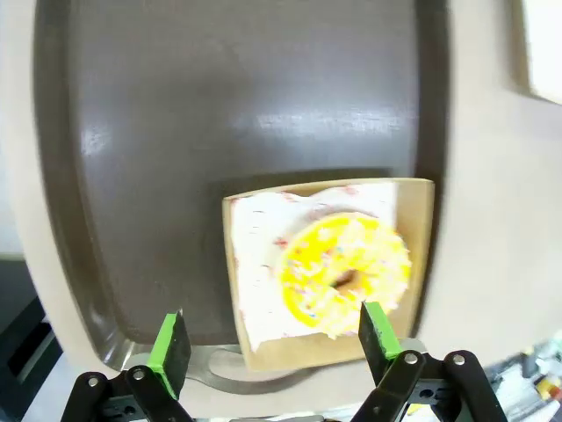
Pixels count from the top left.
Is it more than 15 inches from the camera to the spot at pixel (434, 124)?
Nope
Is it more than 5 inches from the camera to the spot at pixel (251, 177)?
Yep
Is it more than 4 inches from the camera to the spot at pixel (72, 195)?
Yep
